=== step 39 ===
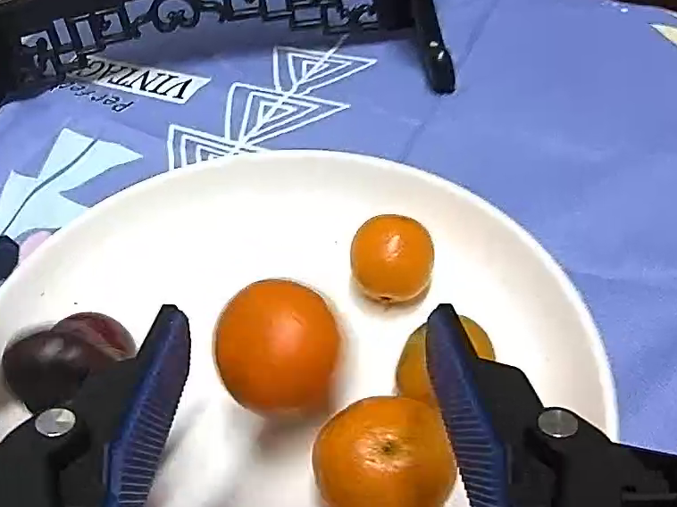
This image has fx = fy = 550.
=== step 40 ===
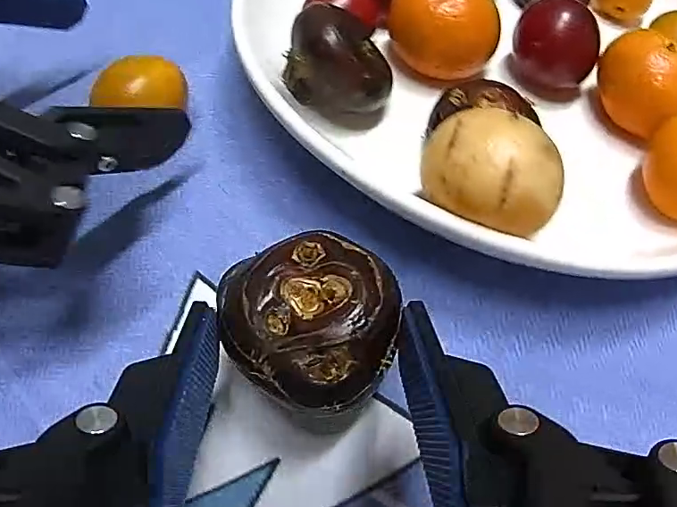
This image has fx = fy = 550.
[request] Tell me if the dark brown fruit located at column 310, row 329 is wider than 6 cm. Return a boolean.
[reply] false
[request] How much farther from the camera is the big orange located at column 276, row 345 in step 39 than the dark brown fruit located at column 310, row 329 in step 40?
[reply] 4.5 cm
